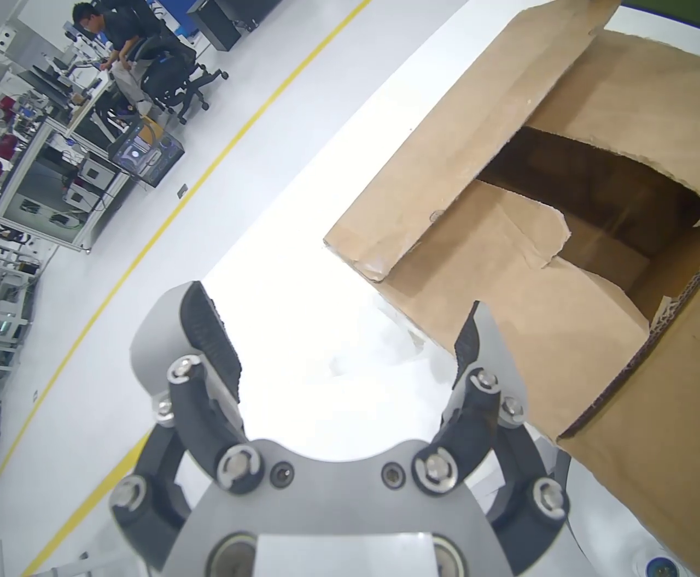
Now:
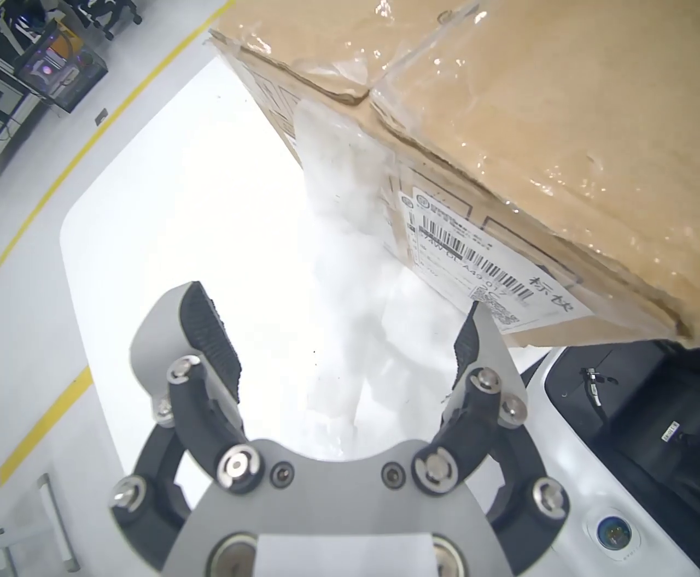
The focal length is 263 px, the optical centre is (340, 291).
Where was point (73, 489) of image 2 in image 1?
hidden
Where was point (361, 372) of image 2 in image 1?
[425, 431]
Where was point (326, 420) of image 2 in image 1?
hidden
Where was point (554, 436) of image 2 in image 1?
hidden
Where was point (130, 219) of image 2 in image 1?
[241, 305]
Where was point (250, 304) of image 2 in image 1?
[337, 374]
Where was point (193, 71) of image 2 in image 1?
[256, 149]
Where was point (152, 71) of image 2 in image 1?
[222, 151]
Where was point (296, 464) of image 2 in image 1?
on the gripper
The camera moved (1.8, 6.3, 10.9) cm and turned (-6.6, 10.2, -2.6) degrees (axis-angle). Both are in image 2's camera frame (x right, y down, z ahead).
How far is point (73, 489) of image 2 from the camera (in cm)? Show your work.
In image 1: hidden, so can't triangulate
Depth by eye ~ 105.5 cm
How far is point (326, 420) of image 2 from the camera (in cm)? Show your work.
In image 1: hidden, so can't triangulate
Depth by eye ~ 23.3 cm
